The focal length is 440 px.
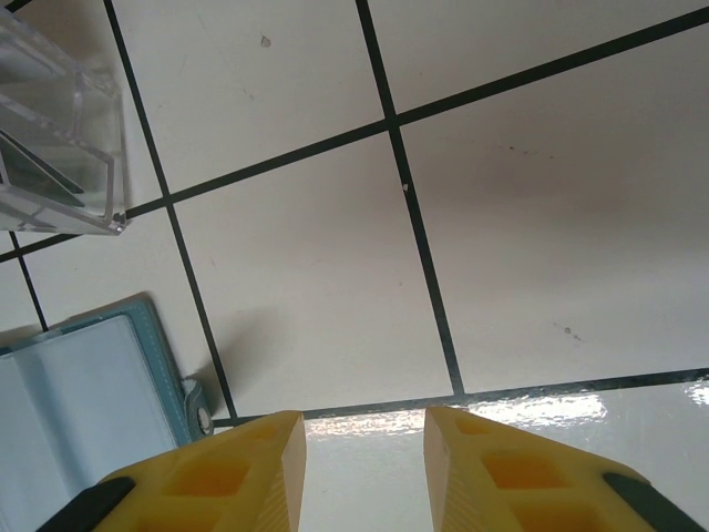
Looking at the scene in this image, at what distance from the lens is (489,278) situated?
0.146 m

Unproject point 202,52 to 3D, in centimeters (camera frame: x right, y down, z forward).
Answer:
(-5.8, -8.3, 16.5)

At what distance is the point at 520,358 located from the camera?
14.8 cm

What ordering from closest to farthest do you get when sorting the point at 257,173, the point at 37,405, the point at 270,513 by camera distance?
the point at 270,513
the point at 257,173
the point at 37,405

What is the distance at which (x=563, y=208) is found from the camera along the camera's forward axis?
13.5 cm

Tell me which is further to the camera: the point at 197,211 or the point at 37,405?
the point at 37,405

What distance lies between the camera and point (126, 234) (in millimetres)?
193

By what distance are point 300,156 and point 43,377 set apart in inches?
7.03

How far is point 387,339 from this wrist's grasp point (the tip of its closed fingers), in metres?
0.070

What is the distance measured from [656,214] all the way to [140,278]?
0.198 metres

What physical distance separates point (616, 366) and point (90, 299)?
0.728 feet

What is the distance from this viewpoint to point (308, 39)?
15.1 centimetres

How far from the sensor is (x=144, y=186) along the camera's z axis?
0.607 feet

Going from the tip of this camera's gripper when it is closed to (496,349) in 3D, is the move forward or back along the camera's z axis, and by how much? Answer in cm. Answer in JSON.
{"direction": "forward", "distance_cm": 5.7}

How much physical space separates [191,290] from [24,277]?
0.103 m

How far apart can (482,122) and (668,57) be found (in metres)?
0.051

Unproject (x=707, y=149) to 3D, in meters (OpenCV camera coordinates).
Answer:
(0.098, -0.034, 0.121)

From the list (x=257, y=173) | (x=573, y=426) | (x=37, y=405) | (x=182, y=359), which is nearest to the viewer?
(x=573, y=426)

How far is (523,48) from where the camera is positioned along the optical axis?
13.1cm

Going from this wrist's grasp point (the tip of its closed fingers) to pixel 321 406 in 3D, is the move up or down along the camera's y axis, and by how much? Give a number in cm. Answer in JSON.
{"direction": "down", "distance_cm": 2.0}

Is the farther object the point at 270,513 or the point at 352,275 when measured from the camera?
the point at 352,275

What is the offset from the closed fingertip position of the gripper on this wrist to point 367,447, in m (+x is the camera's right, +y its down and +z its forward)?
(0.003, 0.036, 0.080)

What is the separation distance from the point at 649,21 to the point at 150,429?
9.49 inches

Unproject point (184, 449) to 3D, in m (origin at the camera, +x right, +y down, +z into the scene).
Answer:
(-0.028, 0.030, 0.072)

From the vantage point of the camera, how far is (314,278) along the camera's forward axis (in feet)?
0.549

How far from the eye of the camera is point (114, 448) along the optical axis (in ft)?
0.693

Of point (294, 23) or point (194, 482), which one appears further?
point (294, 23)
